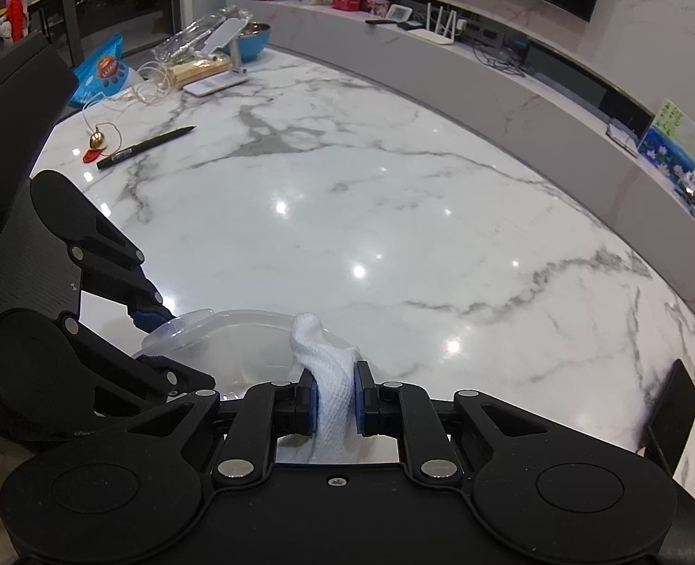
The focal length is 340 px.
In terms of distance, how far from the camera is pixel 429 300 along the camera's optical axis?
0.290 m

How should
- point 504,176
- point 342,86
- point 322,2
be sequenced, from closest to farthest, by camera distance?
point 504,176 < point 342,86 < point 322,2

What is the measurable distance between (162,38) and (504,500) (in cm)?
311.1

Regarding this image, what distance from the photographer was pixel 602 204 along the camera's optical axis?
3.547ft

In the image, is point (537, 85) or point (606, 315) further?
point (537, 85)

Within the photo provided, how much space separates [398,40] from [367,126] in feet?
4.020

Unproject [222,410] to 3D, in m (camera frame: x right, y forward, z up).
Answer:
(-0.034, 0.086, -0.035)

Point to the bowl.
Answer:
(229,340)

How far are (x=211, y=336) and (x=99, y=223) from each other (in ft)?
0.291

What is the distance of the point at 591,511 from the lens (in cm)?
3.7

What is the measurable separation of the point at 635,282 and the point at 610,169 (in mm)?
978

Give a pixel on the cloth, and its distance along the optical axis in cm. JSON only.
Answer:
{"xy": [334, 382], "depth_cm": 12.1}

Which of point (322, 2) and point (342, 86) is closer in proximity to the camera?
point (342, 86)

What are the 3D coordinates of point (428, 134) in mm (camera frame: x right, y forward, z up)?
(118, 461, 214)

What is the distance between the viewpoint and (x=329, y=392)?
0.389 ft

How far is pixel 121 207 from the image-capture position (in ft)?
1.024

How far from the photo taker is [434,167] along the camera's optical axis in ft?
1.344

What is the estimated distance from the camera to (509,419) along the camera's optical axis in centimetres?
7.6

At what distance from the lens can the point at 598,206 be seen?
1.098 metres
